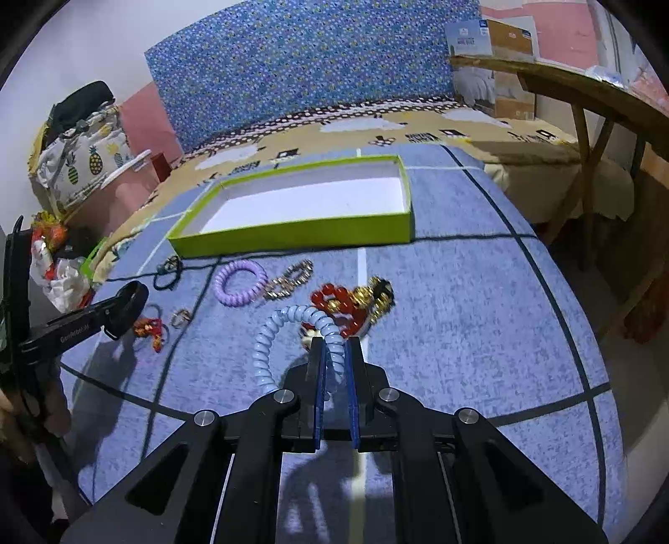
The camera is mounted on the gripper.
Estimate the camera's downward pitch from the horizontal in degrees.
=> 43°
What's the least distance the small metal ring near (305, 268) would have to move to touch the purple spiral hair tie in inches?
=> 0.6 inches
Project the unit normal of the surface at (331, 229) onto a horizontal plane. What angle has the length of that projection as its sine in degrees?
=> 89°
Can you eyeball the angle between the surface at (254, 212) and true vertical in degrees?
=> 90°
